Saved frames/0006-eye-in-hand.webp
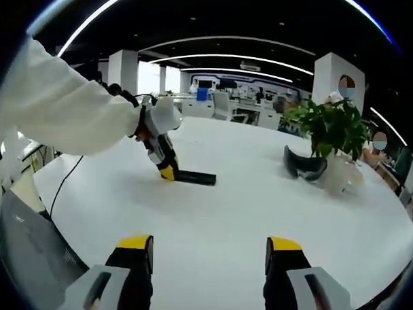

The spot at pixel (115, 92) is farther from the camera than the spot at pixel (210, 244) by 1393 mm.
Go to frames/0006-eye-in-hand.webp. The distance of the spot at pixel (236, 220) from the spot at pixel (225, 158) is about 270 mm.
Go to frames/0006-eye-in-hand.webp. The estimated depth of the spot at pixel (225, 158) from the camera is 504 mm.
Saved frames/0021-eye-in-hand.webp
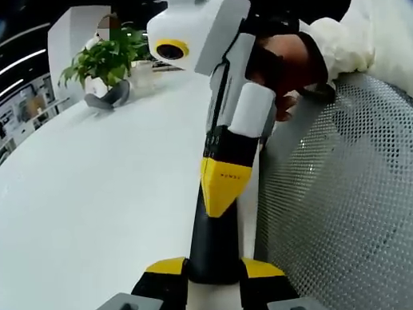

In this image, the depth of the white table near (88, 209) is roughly 163 mm.
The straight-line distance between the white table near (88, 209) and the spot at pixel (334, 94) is 301 mm.
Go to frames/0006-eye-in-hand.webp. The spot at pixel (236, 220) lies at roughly 260 mm from the camera.
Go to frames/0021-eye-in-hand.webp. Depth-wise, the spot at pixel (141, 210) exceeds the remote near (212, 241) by 56 mm.
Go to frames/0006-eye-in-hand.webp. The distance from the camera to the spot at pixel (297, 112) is 481 mm.
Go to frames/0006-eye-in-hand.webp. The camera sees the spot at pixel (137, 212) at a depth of 258 mm.
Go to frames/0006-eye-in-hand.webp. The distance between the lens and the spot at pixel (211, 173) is 413 mm.
